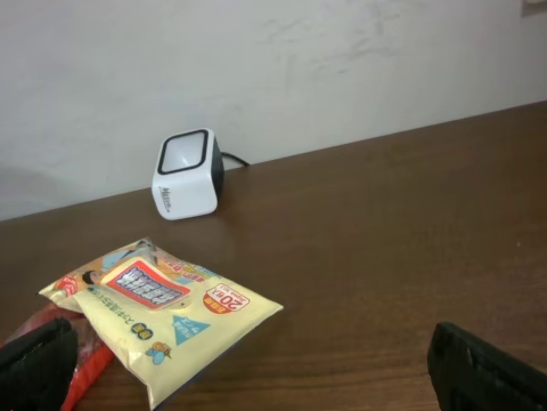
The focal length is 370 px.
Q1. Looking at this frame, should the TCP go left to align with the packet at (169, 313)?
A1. yes

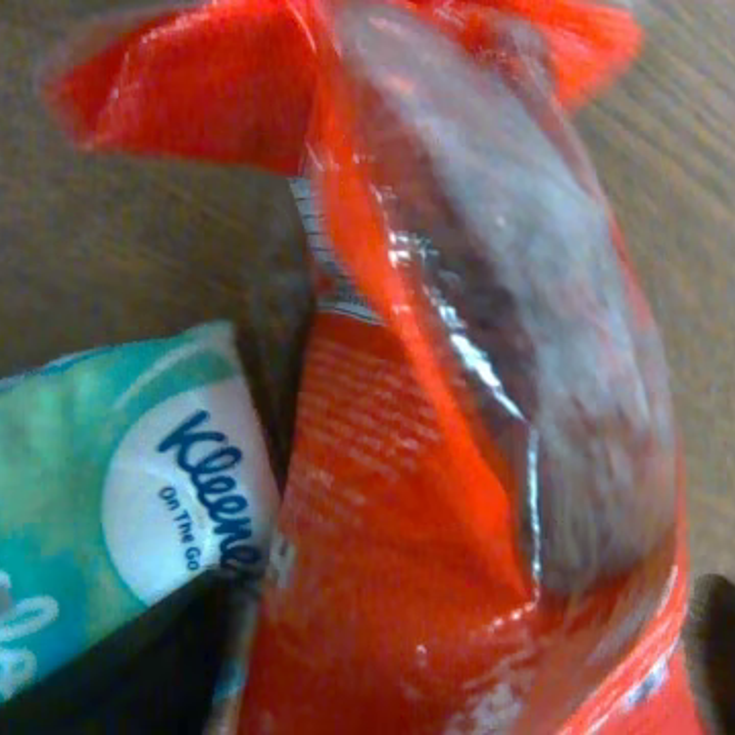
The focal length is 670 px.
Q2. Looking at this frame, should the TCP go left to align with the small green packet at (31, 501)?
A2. yes

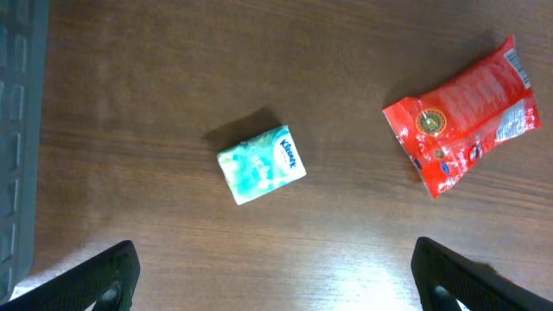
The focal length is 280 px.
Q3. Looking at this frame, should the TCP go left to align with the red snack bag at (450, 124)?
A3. no

